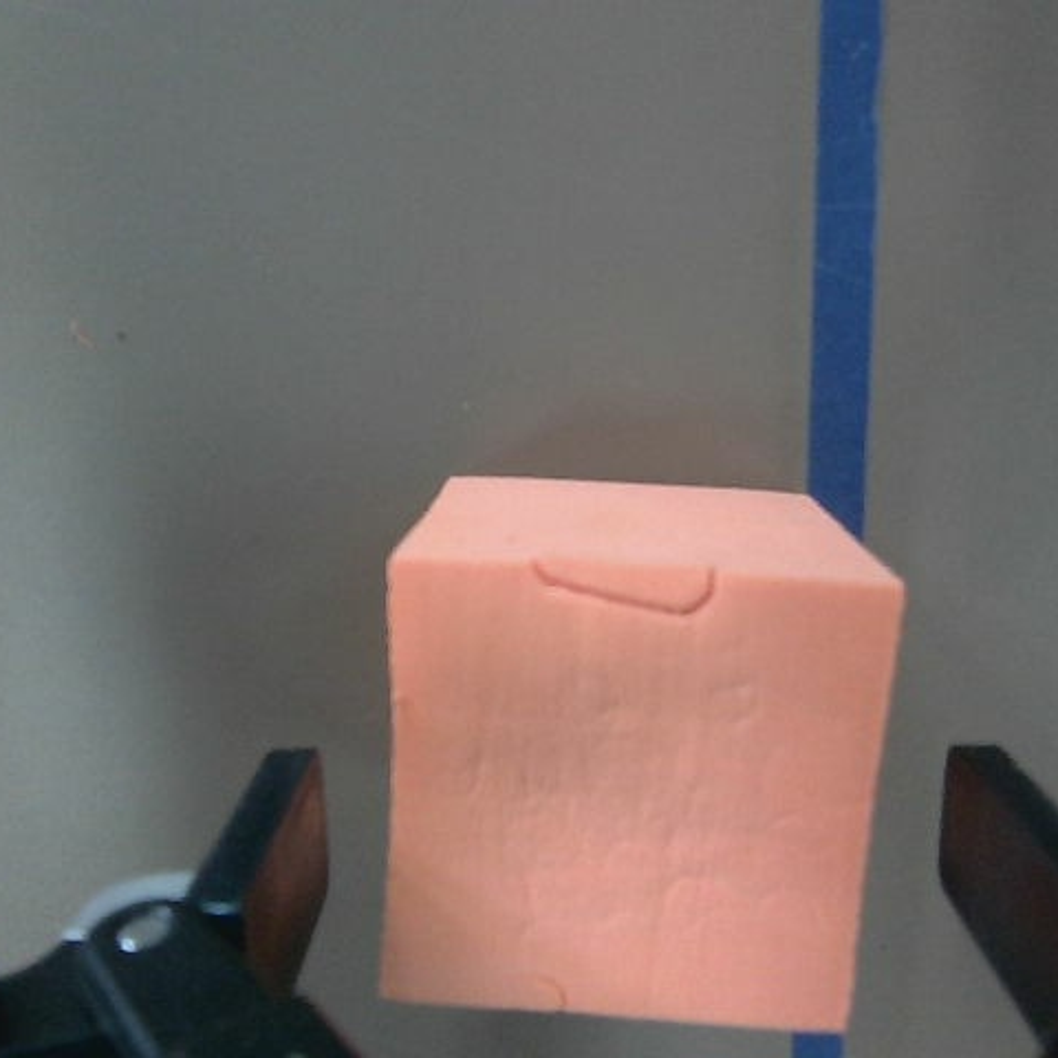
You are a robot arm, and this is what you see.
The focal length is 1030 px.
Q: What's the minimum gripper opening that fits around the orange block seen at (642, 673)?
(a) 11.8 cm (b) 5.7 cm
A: b
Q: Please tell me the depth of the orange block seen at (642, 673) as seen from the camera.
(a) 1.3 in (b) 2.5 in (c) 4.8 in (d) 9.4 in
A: c
